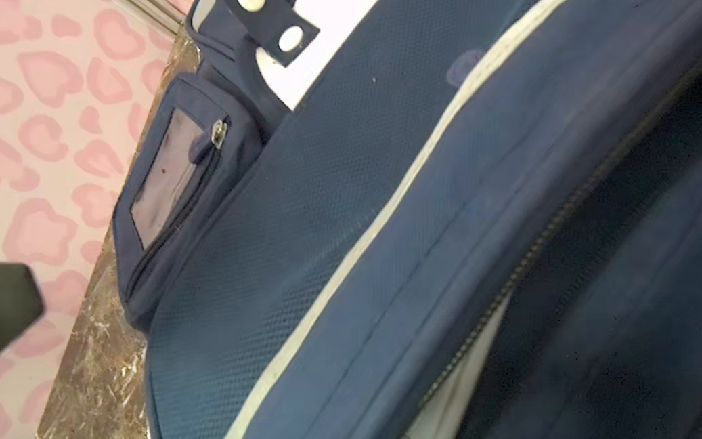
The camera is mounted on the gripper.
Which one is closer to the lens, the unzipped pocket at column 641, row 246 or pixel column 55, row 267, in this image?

The unzipped pocket at column 641, row 246

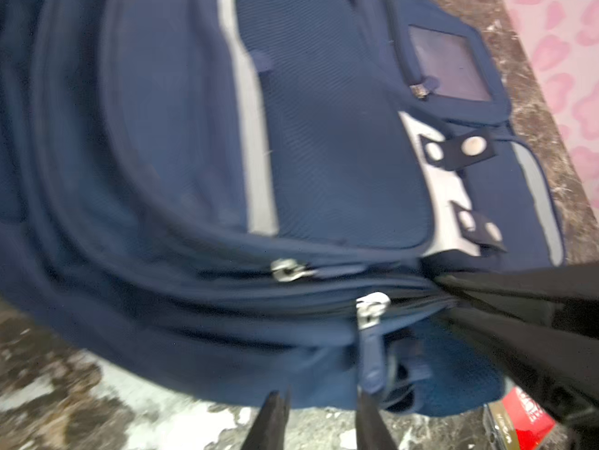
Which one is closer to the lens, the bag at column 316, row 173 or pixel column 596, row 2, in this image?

The bag at column 316, row 173

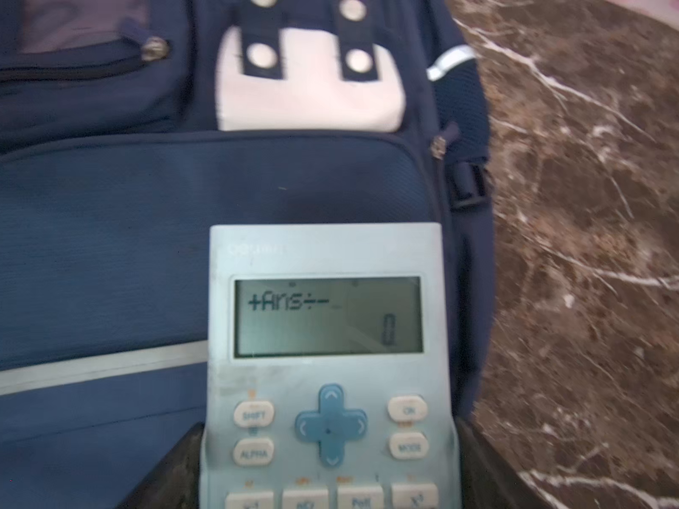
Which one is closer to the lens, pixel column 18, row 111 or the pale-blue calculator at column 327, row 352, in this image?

The pale-blue calculator at column 327, row 352

